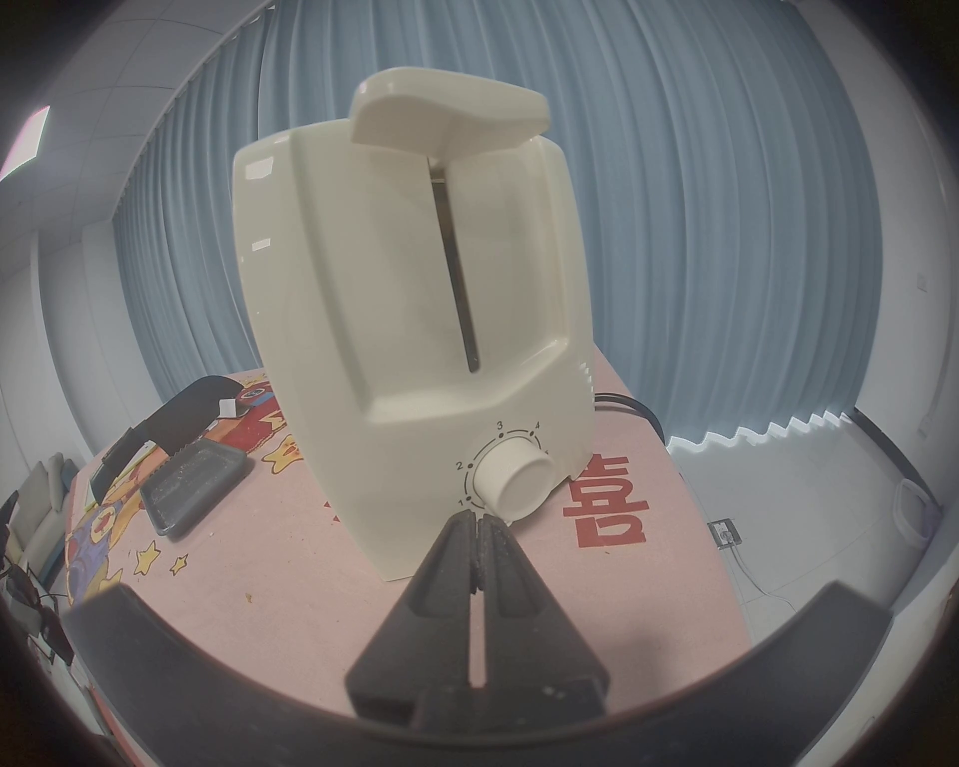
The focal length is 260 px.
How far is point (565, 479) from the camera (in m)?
0.13
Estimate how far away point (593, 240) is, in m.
0.75
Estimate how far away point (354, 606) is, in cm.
8.1
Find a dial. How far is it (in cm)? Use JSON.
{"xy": [510, 477], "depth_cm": 8.1}
